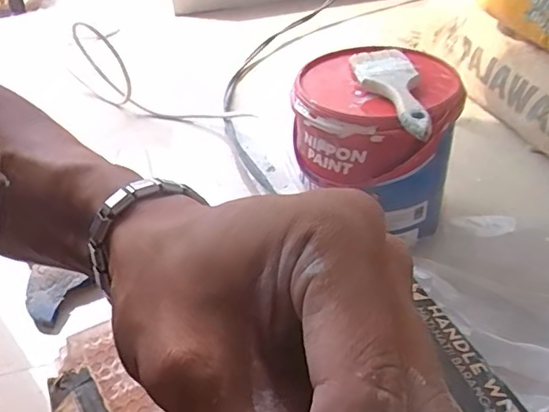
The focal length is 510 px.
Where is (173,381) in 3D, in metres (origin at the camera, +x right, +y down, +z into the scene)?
(-0.025, 0.043, 0.123)

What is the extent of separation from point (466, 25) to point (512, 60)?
0.396 feet

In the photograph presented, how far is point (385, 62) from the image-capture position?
0.58 meters

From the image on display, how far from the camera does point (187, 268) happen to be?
0.450 ft

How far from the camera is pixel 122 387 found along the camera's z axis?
39.6 centimetres

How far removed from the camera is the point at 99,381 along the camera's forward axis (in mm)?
402

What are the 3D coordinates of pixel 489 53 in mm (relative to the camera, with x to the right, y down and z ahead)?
(363, -259, 858)

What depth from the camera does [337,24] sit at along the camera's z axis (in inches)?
50.79

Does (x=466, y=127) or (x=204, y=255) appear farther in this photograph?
(x=466, y=127)

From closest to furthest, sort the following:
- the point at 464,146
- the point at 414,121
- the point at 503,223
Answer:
the point at 414,121, the point at 503,223, the point at 464,146

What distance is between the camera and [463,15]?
0.86m

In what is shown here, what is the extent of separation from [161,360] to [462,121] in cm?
83.4

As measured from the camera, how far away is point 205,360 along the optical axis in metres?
0.12

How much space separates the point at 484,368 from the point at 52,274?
46.4cm

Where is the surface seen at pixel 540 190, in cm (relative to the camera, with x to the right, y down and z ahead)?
(36.2, -2.1, 69.0)

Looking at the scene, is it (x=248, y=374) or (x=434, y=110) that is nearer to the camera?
(x=248, y=374)

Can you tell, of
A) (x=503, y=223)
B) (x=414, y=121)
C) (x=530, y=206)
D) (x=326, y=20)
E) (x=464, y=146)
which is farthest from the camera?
(x=326, y=20)

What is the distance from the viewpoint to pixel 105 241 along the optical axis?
0.588ft

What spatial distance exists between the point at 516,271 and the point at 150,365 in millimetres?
516

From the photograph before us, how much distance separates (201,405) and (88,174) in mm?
121

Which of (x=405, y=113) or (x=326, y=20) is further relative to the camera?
(x=326, y=20)

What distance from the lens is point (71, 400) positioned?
390 millimetres
